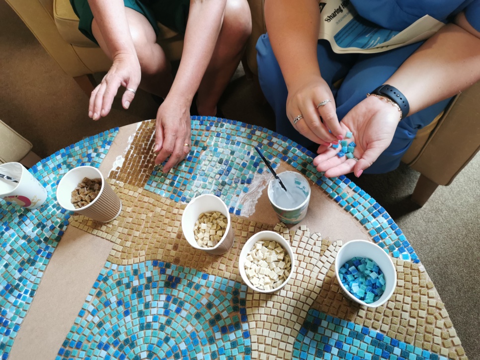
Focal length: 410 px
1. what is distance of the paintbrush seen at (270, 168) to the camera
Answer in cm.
62.3
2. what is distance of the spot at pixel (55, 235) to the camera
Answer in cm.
68.7
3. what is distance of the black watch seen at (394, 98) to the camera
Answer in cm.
65.9
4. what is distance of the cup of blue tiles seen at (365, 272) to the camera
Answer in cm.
56.6
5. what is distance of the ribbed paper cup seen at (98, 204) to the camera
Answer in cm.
63.6
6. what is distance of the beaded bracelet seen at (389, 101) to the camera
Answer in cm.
66.4
